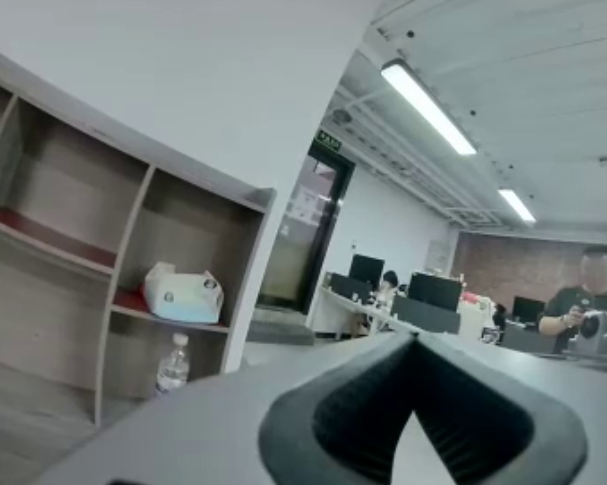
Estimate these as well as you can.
What distance is the point at (x=203, y=67) from the camera at? (in inches) Answer in JSON. -> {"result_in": 24.2}
Which lies at the greater depth: the point at (x=242, y=104) or the point at (x=487, y=190)? Answer in JSON. -> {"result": "point at (x=487, y=190)"}
Which of these two is further from the camera: the point at (x=602, y=81), the point at (x=265, y=294)? Answer in JSON. -> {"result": "point at (x=265, y=294)"}
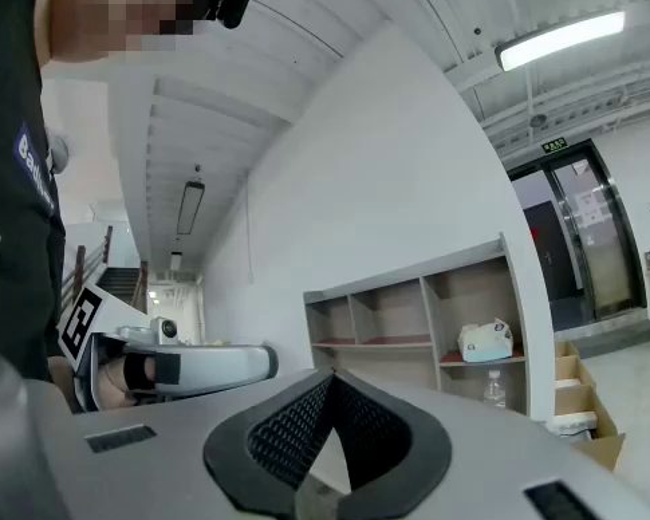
What distance is the point at (x=274, y=83) from the camera at? (in inches) Answer in JSON. -> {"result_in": 47.5}
Which lies at the greater depth: the point at (x=314, y=428) or the point at (x=357, y=220)? Answer in JSON. -> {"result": "point at (x=357, y=220)"}
Which of these two is further from the camera: the point at (x=355, y=441), the point at (x=519, y=244)? Answer in JSON. -> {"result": "point at (x=519, y=244)"}
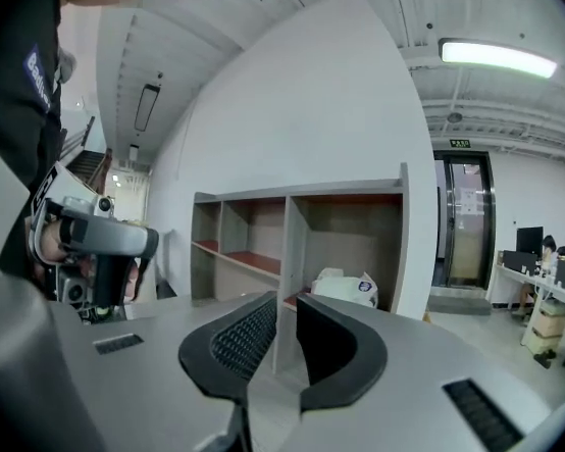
What distance is the point at (x=279, y=224) from the camera at? (in inches) Answer in JSON. -> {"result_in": 21.2}
Which lies at the greater depth: the point at (x=174, y=268) or the point at (x=214, y=119)? Answer in JSON. -> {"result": "point at (x=174, y=268)"}
Which of these two is further from the camera: the point at (x=166, y=123), the point at (x=395, y=97)? Answer in JSON. -> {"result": "point at (x=166, y=123)"}
